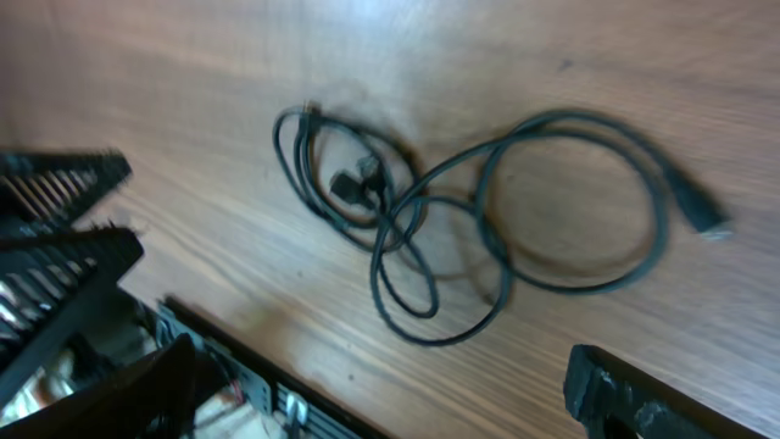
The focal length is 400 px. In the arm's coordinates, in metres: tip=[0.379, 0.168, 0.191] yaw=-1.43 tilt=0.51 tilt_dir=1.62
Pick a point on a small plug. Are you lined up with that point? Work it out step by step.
Small plug: at (702, 211)
Going straight down, the gripper lands at: (536, 171)
Gap right in the image ~ 0.090 m
Gap up in the image ~ -0.008 m
Image right, in the arm's axes = (cos(yaw), sin(yaw)) = (cos(-1.43), sin(-1.43)) = (0.140, -0.990)
Image up, in the arm's axes = (-sin(yaw), cos(yaw)) = (0.990, 0.140)
Move = gap right * image right + gap up * image up = 0.090 * (0.140, -0.990) + (-0.008) * (0.990, 0.140) = (0.005, -0.090) m
Target = tip + move = (0.379, 0.168) + (0.005, -0.090) = (0.384, 0.078) m
Distance to move = sqrt(0.005**2 + (-0.090)**2) = 0.090 m
Lined up (within 0.02 m)? 0.090 >= 0.02, so no
